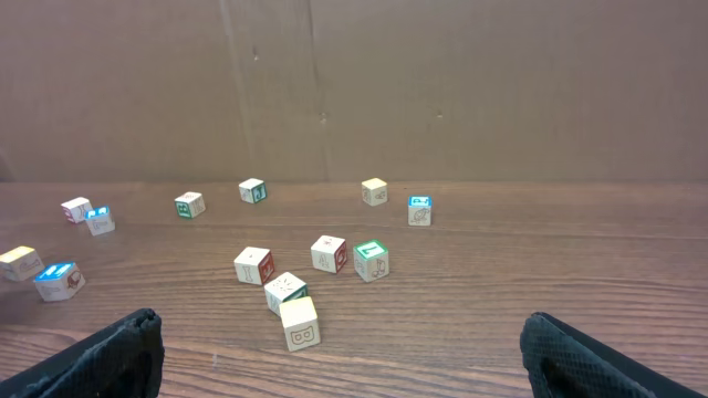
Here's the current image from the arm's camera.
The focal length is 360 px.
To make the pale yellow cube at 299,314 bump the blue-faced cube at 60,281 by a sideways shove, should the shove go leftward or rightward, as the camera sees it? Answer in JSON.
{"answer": "leftward"}
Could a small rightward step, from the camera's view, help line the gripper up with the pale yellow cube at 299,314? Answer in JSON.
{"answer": "no"}
